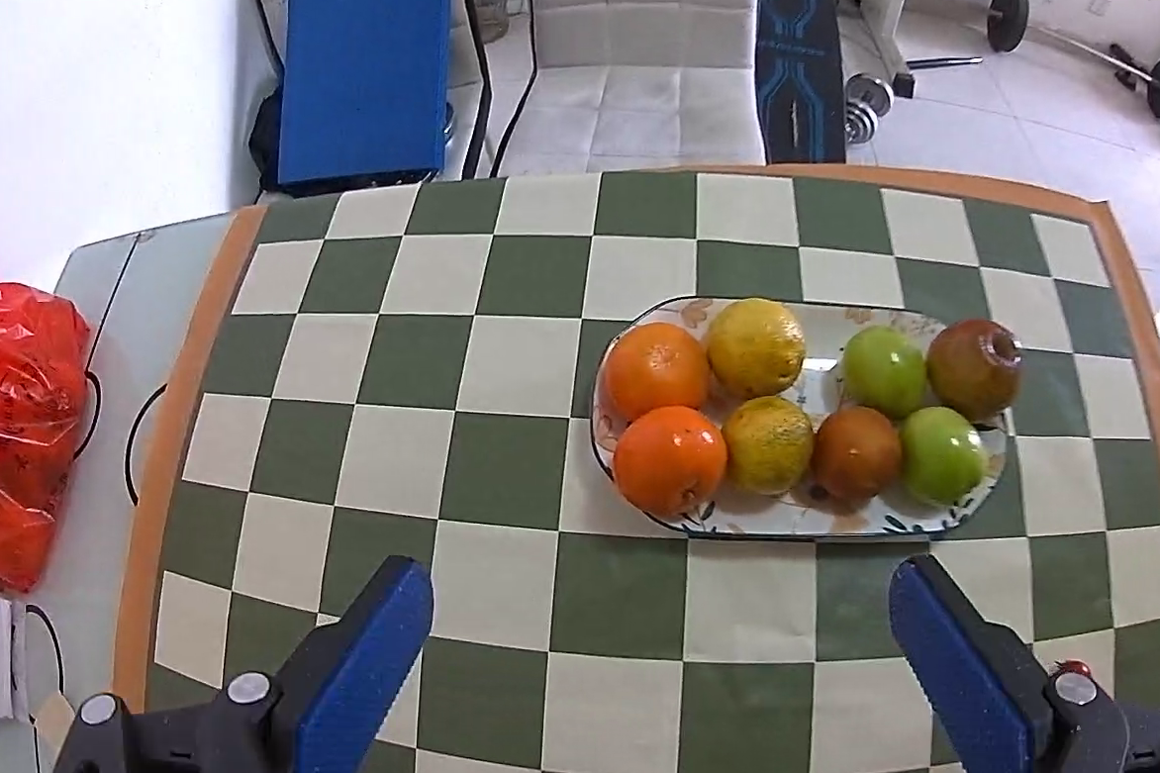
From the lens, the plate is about 35.2 cm away.
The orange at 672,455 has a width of 5.6 cm.
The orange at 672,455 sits 31.0 cm from the camera.
